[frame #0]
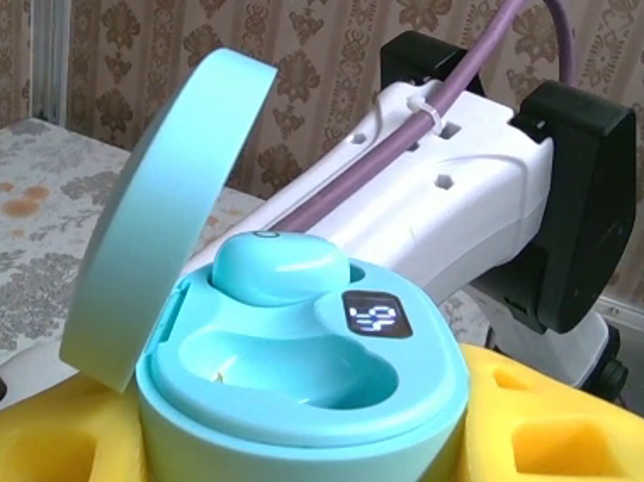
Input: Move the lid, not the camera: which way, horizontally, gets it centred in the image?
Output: Right.
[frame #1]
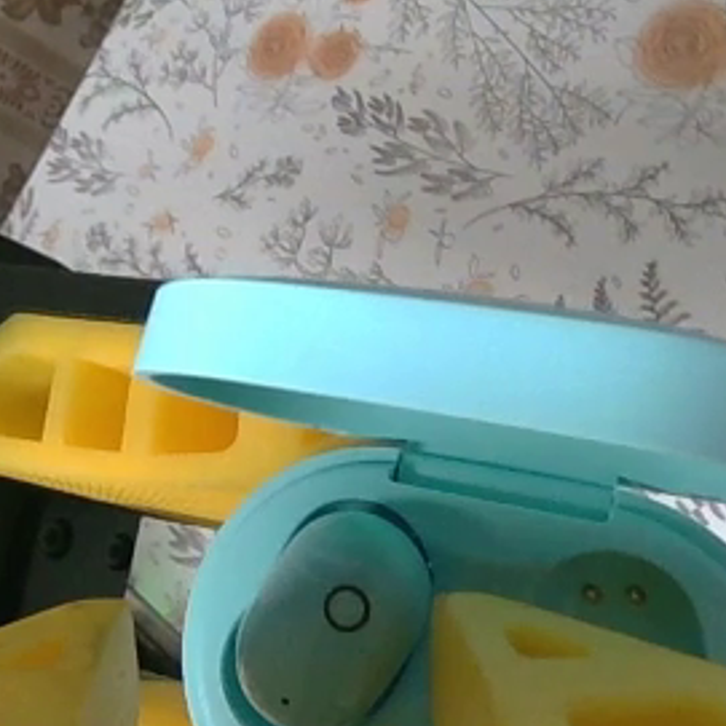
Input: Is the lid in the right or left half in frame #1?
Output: Right.
